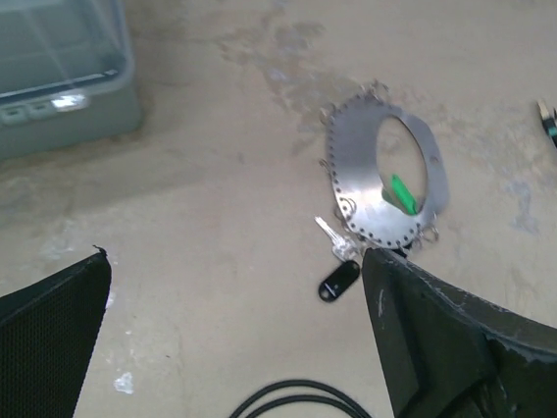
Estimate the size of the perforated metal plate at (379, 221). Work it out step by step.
Real span ≈ 16.7 cm
Opposite edges: (361, 95), (409, 240)
Span in the image = √((409 − 361)² + (240 − 95)²) = 153 px
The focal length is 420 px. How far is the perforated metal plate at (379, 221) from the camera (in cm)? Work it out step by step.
Depth = focal length × real span / span in the image = 420 × 16.7 / 153 = 45.8 cm
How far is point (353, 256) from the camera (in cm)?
41.0
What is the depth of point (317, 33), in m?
0.496
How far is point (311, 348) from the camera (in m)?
0.380
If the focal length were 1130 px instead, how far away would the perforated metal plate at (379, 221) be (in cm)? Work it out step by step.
Depth = focal length × real span / span in the image = 1130 × 16.7 / 153 = 123.3 cm
